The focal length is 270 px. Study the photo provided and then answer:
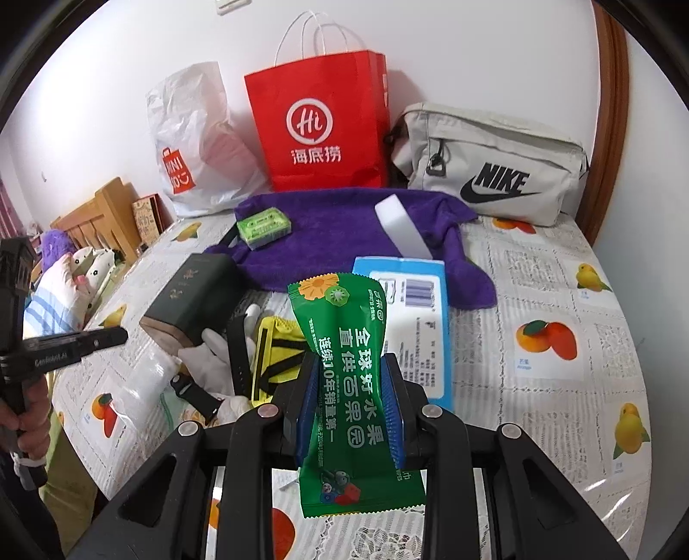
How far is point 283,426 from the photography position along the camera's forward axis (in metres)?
0.074

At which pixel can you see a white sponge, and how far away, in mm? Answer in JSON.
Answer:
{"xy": [403, 228], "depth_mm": 271}

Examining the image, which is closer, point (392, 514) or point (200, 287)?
point (392, 514)

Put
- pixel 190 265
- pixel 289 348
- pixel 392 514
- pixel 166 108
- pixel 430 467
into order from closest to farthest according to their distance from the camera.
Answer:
pixel 430 467, pixel 392 514, pixel 289 348, pixel 190 265, pixel 166 108

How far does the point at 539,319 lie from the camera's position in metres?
0.250

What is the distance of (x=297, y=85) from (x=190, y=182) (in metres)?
0.271

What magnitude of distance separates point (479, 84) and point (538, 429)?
560 millimetres

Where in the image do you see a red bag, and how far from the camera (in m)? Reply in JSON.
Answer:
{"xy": [323, 129], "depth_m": 0.383}

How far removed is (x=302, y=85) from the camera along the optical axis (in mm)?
330

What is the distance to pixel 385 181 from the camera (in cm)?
45.0

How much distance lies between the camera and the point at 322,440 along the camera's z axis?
0.099 meters

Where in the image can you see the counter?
(560,452)

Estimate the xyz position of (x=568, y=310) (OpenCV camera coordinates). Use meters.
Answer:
(0.275, 0.022, 0.251)

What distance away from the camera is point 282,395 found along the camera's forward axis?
0.088 m

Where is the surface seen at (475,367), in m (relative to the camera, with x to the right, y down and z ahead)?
(0.120, 0.071, 0.226)

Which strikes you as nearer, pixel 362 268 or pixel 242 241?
pixel 362 268

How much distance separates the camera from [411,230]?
274 millimetres

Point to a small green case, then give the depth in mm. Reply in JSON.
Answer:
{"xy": [264, 226], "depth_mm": 377}

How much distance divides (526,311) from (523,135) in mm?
289

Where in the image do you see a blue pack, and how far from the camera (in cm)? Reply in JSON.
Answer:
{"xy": [414, 328], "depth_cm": 19.7}

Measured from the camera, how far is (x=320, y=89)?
0.330 meters

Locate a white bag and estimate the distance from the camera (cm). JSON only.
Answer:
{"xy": [194, 142], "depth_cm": 35.9}

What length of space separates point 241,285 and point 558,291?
0.414 metres
